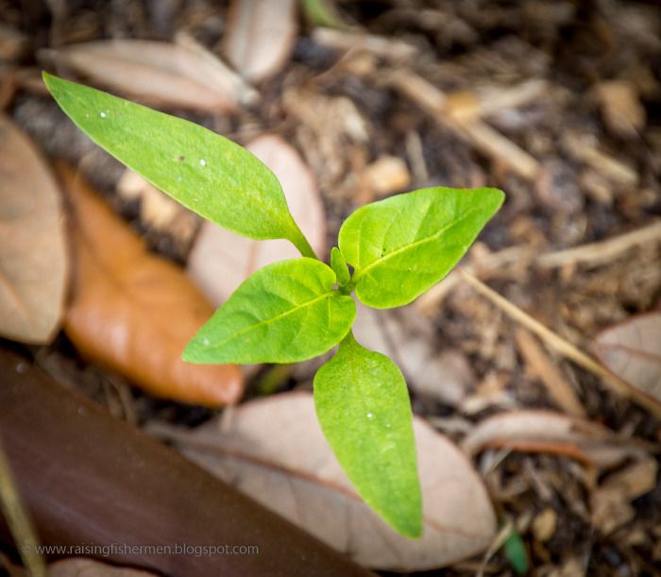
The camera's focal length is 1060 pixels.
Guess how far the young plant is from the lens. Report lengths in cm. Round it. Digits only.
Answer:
11
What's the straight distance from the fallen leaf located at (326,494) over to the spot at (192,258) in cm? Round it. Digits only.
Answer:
4
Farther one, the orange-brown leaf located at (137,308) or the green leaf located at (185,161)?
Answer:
orange-brown leaf
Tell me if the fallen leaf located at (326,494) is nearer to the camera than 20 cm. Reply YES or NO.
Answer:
YES
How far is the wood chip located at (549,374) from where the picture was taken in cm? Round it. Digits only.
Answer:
14
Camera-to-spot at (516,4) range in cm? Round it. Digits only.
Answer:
16
